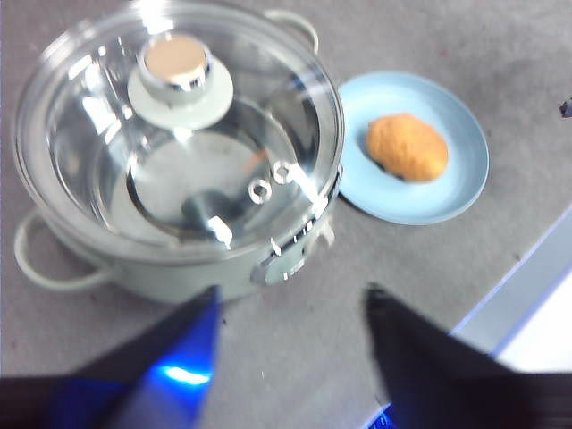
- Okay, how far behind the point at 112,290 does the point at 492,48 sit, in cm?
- The distance from the camera to the point at 492,48 exceeds that to the point at 112,290 by 17.5 centimetres.
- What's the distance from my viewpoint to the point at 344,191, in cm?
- The z-distance from the camera to the point at 344,191 is 43.8 centimetres.
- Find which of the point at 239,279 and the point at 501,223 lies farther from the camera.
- Of the point at 239,279 and the point at 501,223, the camera is farther from the point at 501,223.
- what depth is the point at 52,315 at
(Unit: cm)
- The camera's distance to the point at 52,315 comes out to 37.3 centimetres.
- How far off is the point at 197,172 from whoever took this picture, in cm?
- The camera's distance to the point at 197,172 comes out to 37.1 centimetres.
